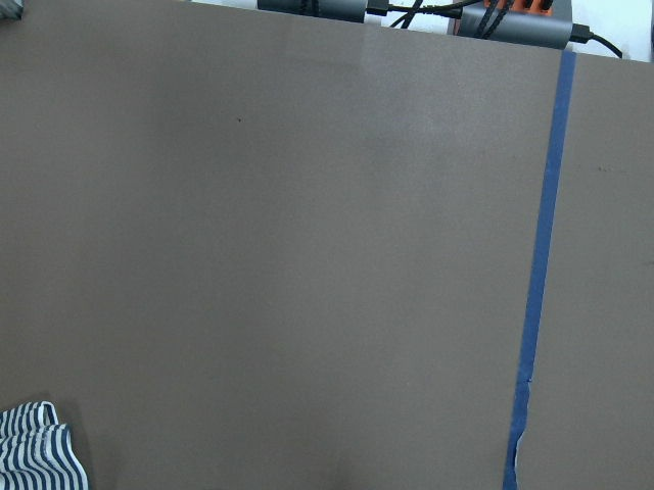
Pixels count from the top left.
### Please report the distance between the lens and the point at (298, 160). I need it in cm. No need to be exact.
32 centimeters.

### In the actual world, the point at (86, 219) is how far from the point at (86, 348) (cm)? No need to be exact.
9 centimeters.

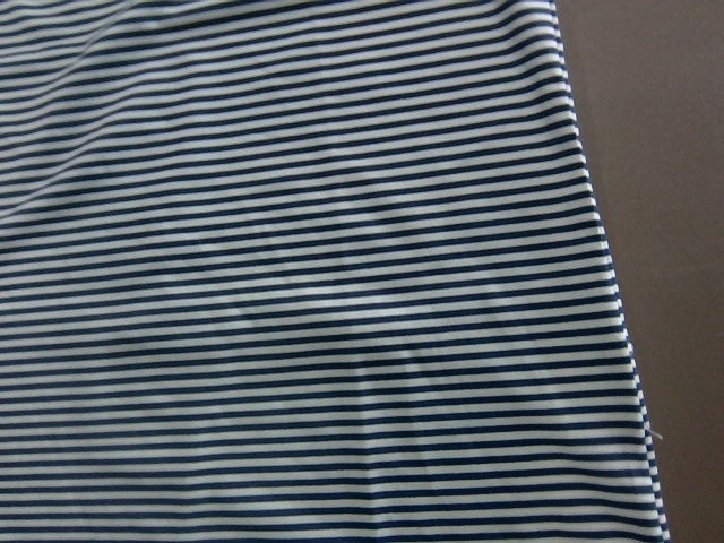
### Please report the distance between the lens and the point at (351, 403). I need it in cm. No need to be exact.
24 centimeters.

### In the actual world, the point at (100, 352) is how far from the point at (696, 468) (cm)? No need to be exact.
28 centimeters.

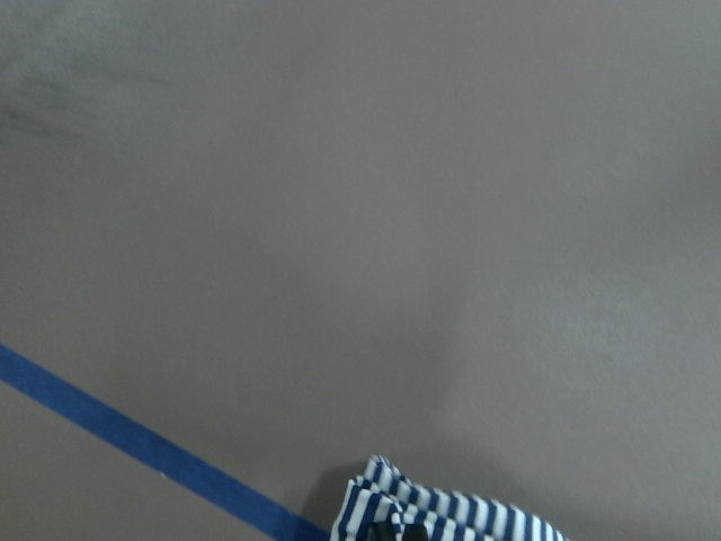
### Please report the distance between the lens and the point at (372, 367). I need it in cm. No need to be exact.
20 centimeters.

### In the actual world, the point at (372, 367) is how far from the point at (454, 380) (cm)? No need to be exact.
3 centimeters.

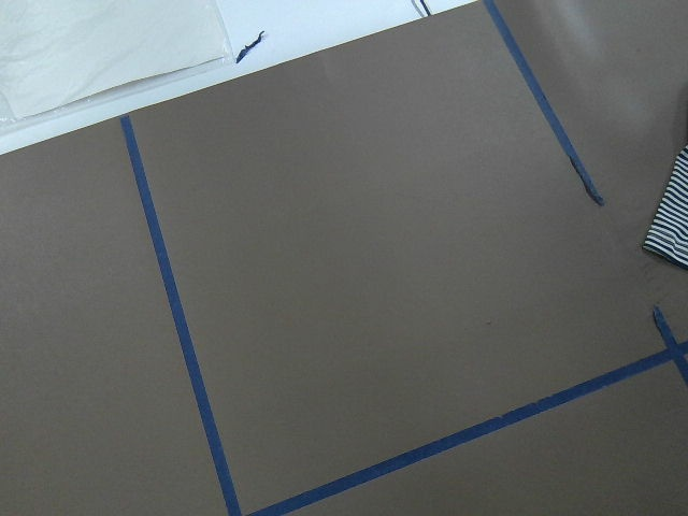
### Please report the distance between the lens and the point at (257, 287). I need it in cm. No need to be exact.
46 centimeters.

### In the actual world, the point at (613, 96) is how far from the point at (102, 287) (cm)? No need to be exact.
53 centimeters.

